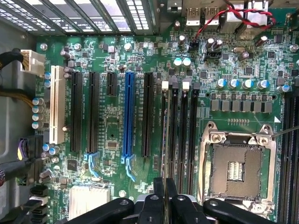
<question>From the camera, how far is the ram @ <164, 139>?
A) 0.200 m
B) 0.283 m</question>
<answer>A</answer>
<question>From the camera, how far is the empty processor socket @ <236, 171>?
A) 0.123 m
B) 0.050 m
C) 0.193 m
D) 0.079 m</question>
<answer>C</answer>
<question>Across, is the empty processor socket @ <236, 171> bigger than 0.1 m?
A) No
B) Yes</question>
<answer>A</answer>
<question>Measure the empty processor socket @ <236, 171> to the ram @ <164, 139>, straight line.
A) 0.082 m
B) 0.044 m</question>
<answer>A</answer>
